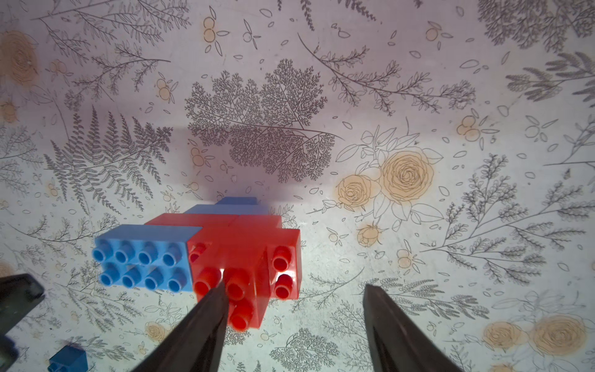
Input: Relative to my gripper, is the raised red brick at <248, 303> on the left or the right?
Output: Confirmed: left.
